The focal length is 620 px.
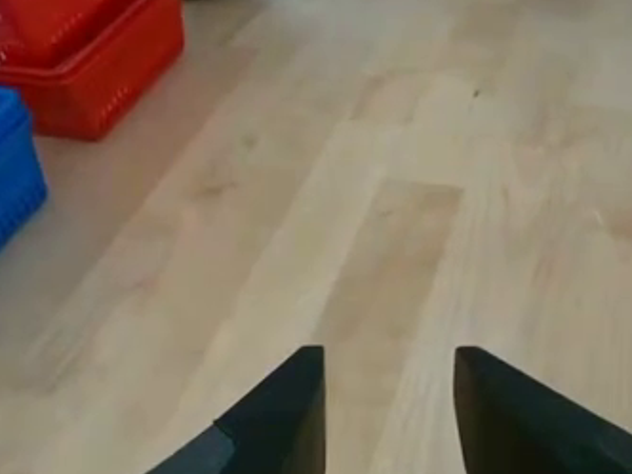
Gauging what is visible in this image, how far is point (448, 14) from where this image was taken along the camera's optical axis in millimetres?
497

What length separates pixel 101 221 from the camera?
1.266 feet

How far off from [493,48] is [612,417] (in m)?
0.295

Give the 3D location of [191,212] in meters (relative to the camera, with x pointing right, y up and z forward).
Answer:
(-0.076, 0.015, 0.378)

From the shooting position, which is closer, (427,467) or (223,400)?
(427,467)

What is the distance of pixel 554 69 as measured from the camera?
1.385 ft

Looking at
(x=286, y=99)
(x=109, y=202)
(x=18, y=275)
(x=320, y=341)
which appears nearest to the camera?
(x=320, y=341)

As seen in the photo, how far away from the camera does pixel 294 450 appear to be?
7.2 centimetres

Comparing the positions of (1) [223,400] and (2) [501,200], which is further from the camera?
(2) [501,200]

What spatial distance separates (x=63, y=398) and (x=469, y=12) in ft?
1.330

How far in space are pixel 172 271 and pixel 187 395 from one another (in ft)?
0.272

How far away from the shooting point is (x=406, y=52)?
0.466 meters

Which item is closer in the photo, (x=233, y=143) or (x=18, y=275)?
(x=18, y=275)

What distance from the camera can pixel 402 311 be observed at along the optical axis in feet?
0.984

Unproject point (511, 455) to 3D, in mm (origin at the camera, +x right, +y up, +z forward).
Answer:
(25, -28, 77)

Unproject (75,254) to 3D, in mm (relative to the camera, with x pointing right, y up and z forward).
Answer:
(-143, -11, 368)

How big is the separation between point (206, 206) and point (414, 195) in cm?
12.5

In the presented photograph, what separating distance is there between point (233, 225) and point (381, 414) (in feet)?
0.496

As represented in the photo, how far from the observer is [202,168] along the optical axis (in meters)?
0.407

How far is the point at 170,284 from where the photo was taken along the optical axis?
13.31 inches

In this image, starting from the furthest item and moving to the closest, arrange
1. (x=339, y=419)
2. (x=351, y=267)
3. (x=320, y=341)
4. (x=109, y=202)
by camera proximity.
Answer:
(x=109, y=202)
(x=351, y=267)
(x=320, y=341)
(x=339, y=419)

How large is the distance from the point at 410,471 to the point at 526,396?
0.179m

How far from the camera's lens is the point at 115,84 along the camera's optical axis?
446mm
